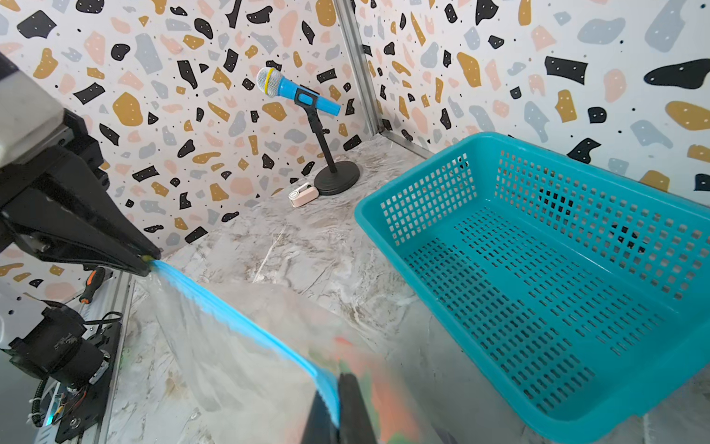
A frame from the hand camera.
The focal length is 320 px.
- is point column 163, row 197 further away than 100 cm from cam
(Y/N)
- N
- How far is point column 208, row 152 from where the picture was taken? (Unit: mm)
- 762 mm
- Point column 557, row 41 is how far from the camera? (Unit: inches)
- 15.3 in
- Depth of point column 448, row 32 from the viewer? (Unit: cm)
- 52.7 cm
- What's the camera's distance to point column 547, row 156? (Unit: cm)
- 43.2 cm
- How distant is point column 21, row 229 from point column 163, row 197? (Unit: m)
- 0.656 m
